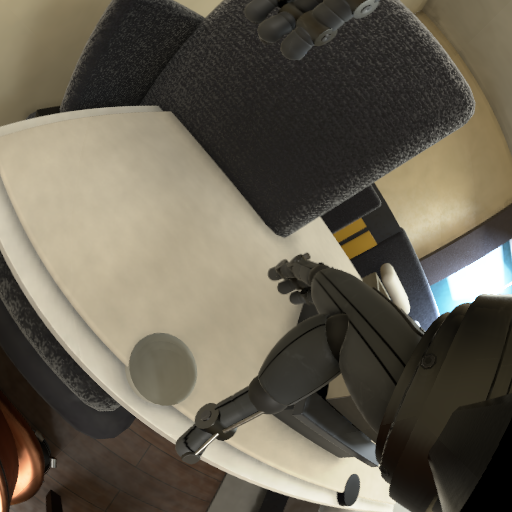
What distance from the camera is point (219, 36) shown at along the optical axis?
33.0 centimetres

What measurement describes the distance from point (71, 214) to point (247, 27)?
454 millimetres

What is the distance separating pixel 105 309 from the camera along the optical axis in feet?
0.655

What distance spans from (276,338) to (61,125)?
1.566 feet

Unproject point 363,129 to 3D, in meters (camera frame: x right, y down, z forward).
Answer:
(0.191, -0.225, 0.348)

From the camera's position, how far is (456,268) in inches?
80.54

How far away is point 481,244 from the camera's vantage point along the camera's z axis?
1795 millimetres

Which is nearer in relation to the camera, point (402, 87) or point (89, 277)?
point (89, 277)

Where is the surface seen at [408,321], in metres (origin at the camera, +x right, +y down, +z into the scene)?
(0.049, 0.021, 0.063)

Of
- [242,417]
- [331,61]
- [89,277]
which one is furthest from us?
[331,61]

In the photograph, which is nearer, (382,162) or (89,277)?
(89,277)

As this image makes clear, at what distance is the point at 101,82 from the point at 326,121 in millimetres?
449

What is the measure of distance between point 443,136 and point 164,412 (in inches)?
24.25

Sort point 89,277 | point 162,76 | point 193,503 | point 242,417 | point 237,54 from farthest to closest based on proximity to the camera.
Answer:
point 193,503
point 162,76
point 237,54
point 89,277
point 242,417

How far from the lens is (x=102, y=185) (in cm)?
25.3

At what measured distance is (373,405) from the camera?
5.0cm

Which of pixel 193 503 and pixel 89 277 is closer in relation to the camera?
pixel 89 277

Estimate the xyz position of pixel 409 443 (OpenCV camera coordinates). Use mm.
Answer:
(29, 36, 28)

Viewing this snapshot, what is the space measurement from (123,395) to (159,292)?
0.125 m

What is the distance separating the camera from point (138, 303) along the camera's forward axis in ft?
0.758

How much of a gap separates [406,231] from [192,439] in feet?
9.020

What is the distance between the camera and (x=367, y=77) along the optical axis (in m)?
0.296

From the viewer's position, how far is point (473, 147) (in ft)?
4.897
